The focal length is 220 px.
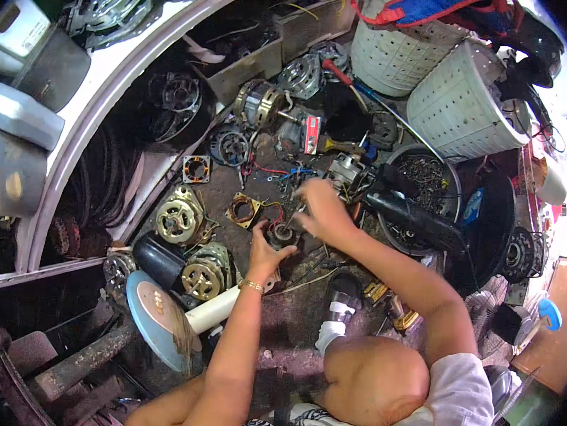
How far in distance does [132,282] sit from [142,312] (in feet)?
0.251

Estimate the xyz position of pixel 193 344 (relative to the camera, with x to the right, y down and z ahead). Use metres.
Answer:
(-0.219, 0.325, 0.435)

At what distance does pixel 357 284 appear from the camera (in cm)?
57.0

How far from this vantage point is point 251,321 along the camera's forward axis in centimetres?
36.3

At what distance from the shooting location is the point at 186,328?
0.439m

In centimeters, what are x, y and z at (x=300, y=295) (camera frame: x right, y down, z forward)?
(5.0, 23.8, 59.8)

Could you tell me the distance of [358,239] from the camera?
0.365 meters

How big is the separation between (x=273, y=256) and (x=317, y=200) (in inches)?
6.65

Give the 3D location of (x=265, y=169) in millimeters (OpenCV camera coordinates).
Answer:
(-48, -119, 596)

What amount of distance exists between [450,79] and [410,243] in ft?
1.443

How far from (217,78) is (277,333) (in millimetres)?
705

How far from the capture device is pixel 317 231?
38.2 cm

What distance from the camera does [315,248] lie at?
592 mm

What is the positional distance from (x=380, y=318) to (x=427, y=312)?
35.4 cm

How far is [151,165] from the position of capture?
52.5 cm

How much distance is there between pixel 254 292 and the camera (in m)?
0.408

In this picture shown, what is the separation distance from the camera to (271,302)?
23.65 inches
